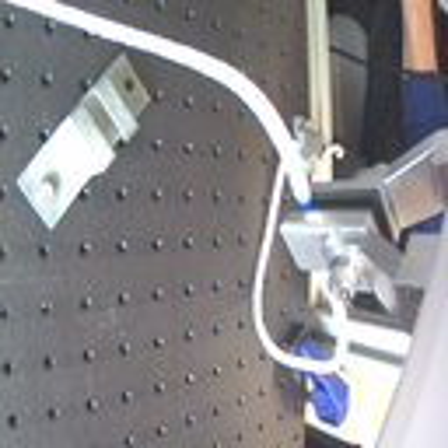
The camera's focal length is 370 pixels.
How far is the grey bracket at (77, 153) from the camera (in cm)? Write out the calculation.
Real size ≈ 9.1 cm
Edge pixels: (31, 209), (139, 80)
Size in the image = sqrt((139 - 31)^2 + (209 - 80)^2) = 168 px
Distance = focal length * real size / size in the image = 370 * 9.1 / 168 = 20.0 cm
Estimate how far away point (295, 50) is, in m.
0.329
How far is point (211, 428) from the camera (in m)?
0.281
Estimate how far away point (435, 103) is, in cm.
66.6
